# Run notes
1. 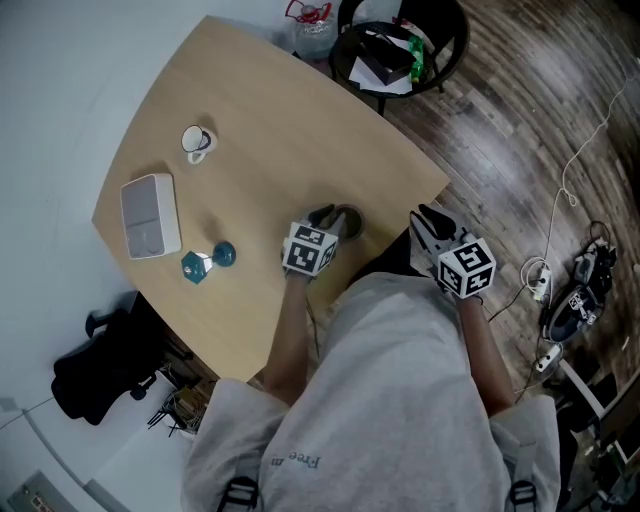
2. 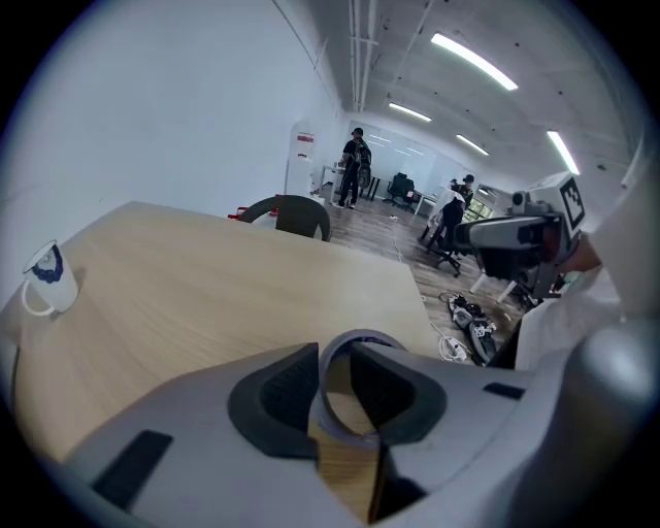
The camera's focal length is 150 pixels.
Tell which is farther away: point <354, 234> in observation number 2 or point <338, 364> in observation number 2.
Point <354, 234> in observation number 2.
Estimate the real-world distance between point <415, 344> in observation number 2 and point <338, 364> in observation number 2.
10.9 cm.
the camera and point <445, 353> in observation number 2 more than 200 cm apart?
No.
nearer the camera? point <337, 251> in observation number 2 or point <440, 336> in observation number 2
Point <337, 251> in observation number 2.
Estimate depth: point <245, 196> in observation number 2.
115.5 cm.
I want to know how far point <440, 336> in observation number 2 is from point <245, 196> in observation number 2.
205.8 cm.
